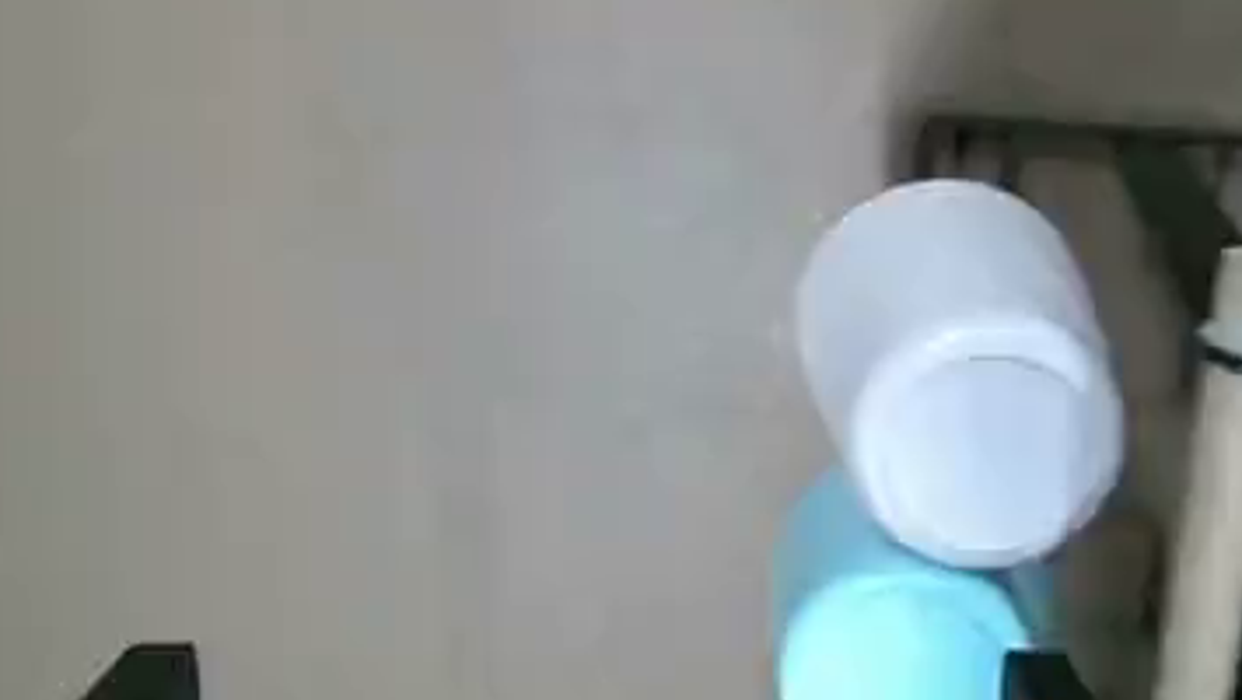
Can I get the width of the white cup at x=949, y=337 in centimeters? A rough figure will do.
6 centimeters
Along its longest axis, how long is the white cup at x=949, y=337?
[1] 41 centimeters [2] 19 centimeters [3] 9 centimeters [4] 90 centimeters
[3]
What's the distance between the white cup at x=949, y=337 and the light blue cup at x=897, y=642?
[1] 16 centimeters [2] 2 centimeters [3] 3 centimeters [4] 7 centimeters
[4]
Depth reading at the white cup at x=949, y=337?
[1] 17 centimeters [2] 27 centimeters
[2]
